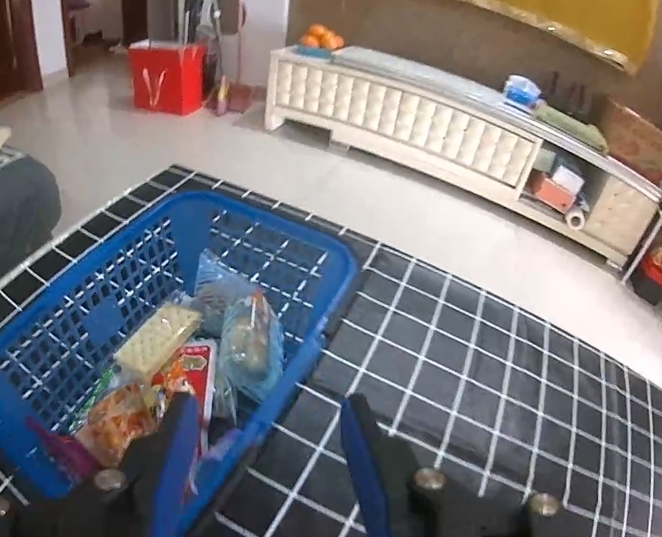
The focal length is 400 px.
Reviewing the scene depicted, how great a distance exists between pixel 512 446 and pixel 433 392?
10.3 centimetres

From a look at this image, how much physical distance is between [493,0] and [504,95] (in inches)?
16.53

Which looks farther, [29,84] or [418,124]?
[29,84]

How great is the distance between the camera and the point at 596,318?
47.65 inches

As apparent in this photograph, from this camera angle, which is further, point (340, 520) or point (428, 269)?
point (428, 269)

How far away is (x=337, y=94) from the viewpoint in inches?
61.15

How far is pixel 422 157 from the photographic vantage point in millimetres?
1574

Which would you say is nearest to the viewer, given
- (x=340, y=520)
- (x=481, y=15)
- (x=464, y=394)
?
(x=340, y=520)

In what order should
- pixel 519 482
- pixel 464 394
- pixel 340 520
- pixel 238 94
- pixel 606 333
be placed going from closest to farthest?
pixel 340 520 → pixel 519 482 → pixel 464 394 → pixel 606 333 → pixel 238 94

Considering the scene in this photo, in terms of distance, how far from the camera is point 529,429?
0.36 m

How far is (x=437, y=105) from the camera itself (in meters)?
1.42

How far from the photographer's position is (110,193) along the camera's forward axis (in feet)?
4.22

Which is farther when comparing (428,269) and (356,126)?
(356,126)

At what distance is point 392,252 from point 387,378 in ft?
0.65

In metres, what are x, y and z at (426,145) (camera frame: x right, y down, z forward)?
(0.393, -0.493, 1.547)

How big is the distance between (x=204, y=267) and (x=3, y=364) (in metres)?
0.20

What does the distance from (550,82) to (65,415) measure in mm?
1918

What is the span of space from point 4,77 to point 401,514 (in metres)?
3.46

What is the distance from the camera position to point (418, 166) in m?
1.62

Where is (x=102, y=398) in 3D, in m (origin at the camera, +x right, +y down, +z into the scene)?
(-0.181, 0.104, 0.271)

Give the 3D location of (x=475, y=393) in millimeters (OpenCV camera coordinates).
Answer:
(154, 125, 387)

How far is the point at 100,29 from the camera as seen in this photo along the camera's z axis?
3.00m

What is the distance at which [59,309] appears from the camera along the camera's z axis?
24.5 cm
